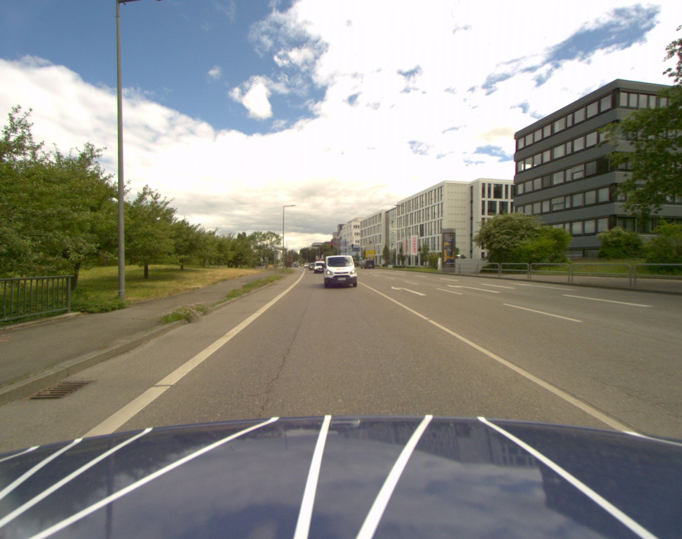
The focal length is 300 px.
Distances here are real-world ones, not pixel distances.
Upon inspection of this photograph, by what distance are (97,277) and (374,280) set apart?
22494 millimetres

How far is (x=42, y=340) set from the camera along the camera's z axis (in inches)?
231

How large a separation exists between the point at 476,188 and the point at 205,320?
65477 mm

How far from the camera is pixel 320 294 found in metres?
15.5

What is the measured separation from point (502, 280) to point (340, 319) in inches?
659

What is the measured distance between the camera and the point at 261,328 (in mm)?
7772

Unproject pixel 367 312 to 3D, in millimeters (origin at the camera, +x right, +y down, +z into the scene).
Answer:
(845, 1381, 9784)

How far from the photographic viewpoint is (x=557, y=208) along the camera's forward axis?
3993 cm

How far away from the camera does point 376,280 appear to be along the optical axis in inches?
982

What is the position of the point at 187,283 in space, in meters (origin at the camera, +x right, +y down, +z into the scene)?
(-11.05, 0.99, 20.96)

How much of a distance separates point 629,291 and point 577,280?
18.9ft

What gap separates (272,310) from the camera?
1052cm

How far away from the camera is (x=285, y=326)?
8.00 m

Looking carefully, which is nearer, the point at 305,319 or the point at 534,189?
the point at 305,319

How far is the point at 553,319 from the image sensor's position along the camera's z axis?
26.6 ft

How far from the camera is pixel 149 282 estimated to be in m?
20.5

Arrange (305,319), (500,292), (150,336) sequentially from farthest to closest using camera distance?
(500,292), (305,319), (150,336)

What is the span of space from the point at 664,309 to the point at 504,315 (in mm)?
4873

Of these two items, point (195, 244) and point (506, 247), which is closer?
point (195, 244)

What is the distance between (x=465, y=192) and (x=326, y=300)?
60455 millimetres

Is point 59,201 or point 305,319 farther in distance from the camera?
point 59,201

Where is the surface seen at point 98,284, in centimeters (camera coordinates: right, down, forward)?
(-1635, 98, 1937)

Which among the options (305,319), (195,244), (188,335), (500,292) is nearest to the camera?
(188,335)
